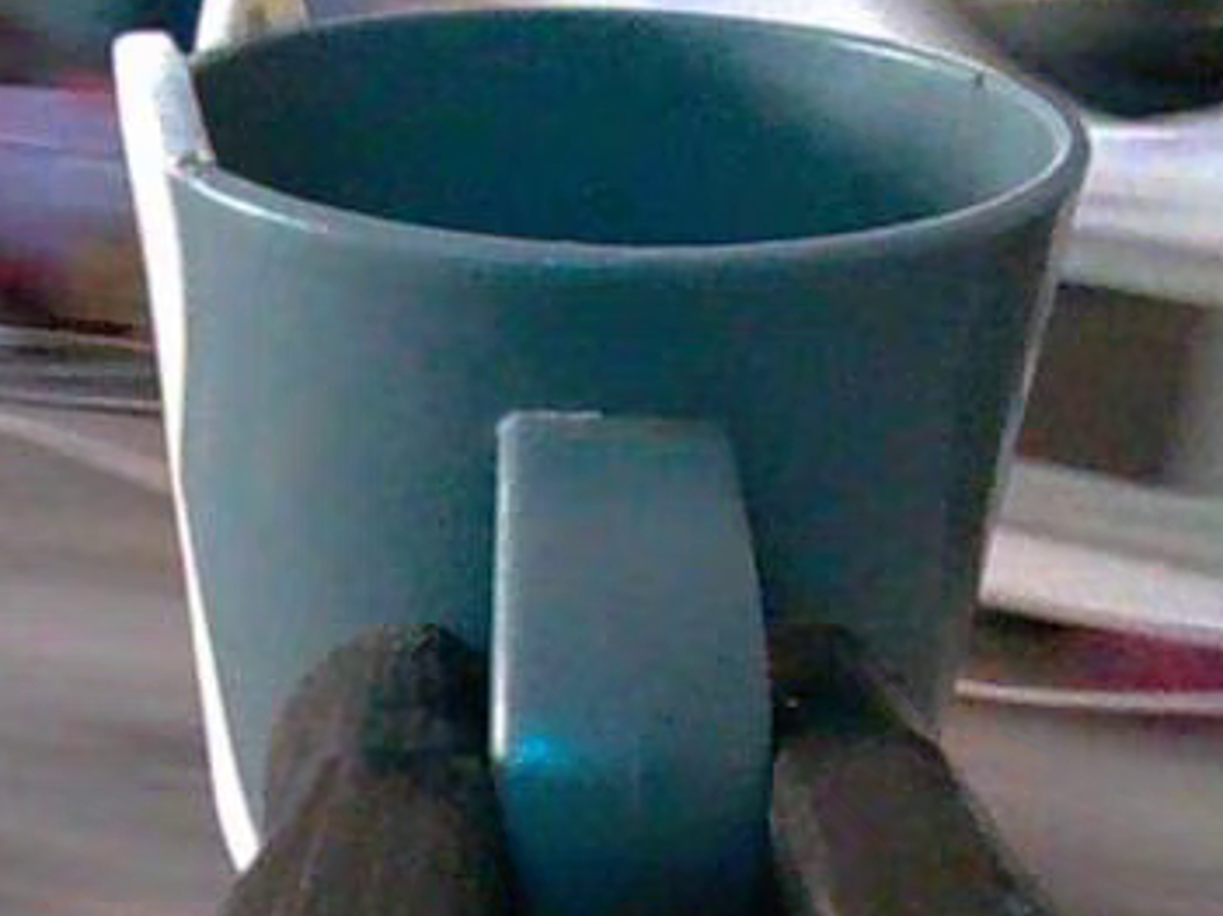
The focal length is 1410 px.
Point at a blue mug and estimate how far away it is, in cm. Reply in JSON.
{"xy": [601, 336], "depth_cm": 8.8}
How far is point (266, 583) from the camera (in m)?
0.112
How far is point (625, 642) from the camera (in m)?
0.074
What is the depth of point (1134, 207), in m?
0.350
